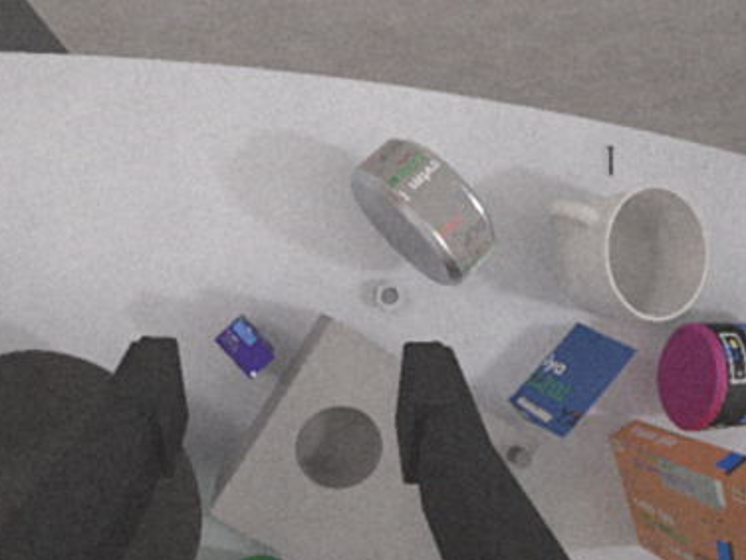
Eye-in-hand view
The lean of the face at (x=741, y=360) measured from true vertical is 67°.
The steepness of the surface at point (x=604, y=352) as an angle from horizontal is 70°.
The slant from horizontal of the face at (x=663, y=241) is 90°.
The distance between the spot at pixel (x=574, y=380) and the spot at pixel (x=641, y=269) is 10.2 cm.
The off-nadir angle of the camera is 10°.
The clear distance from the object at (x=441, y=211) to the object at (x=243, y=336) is 9.4 cm.
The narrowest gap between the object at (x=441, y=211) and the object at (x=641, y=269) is 4.8 cm.
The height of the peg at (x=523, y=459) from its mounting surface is 1.2 cm.
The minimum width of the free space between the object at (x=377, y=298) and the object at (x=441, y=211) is 1.5 cm.
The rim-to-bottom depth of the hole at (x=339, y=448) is 2.6 cm.
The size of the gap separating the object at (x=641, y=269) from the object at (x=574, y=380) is 0.8 cm.
